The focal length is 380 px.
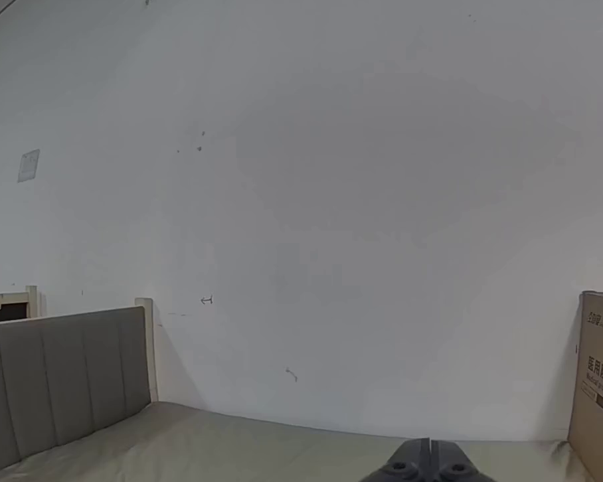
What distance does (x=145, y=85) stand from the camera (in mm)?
1556

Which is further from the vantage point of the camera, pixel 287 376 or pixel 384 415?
pixel 287 376

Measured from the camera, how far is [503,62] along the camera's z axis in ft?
3.448

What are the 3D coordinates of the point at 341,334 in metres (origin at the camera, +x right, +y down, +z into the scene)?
(0.118, 0.291, 1.162)

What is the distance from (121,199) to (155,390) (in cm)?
76.7

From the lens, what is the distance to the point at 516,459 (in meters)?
0.799

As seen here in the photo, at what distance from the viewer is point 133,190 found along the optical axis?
1.508m

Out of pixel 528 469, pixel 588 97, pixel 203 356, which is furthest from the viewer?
pixel 203 356

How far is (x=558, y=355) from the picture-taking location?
0.919 meters

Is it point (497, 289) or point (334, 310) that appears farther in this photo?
point (334, 310)

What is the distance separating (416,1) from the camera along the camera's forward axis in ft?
3.860

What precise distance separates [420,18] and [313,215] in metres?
0.793

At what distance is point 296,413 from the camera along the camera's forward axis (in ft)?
3.915

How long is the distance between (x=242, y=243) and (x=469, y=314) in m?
0.779

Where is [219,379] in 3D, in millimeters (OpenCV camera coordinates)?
(-315, 477, 1303)

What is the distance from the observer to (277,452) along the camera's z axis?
969 millimetres

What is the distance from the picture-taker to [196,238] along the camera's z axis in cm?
137.4

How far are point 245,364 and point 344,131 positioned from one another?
0.844 m

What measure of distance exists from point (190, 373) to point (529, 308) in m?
1.206

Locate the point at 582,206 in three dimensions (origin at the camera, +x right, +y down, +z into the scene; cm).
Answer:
(84.1, -13.2, 92.8)

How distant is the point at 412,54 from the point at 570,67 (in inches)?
21.46

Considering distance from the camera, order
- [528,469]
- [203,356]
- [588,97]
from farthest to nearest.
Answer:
1. [203,356]
2. [588,97]
3. [528,469]

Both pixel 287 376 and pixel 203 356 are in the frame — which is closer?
pixel 287 376
